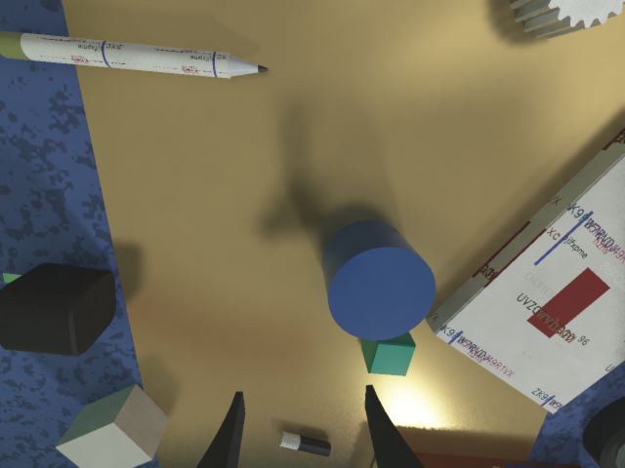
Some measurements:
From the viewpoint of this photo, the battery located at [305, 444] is two hundred sixty-one millimetres away.
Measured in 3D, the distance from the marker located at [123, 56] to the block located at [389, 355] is two hundred twenty-five millimetres.
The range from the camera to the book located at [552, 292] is two hundred nine millimetres.
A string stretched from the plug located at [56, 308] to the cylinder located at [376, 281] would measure one hundred sixty-nine millimetres.
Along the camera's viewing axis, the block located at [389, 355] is two hundred seven millimetres out.
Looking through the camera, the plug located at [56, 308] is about one hundred sixty-four millimetres away.
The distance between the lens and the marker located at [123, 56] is one hundred fifty-one millimetres.
